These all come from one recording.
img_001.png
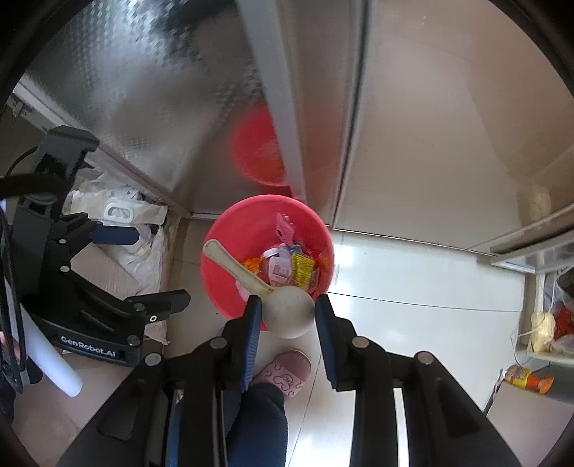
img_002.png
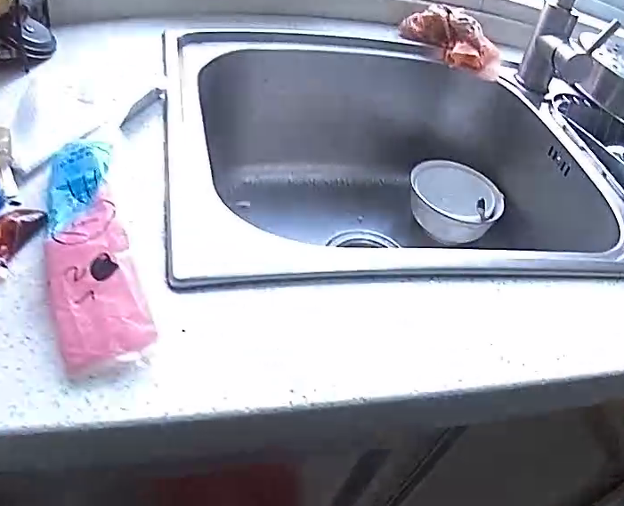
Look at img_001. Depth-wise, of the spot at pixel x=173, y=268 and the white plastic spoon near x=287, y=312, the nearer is the white plastic spoon near x=287, y=312.
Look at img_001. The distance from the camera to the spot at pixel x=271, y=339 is 527 mm.
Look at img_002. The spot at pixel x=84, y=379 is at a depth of 262 mm.
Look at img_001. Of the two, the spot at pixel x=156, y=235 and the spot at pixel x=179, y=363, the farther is the spot at pixel x=156, y=235.
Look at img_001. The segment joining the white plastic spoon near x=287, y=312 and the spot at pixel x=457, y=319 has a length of 631 mm.
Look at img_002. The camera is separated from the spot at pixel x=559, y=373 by 318 mm.
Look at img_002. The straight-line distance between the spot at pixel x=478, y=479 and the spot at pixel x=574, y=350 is 258 mm.
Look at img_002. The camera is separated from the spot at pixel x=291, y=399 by 273 mm.
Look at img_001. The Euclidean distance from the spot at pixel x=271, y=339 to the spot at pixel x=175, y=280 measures 311 mm.
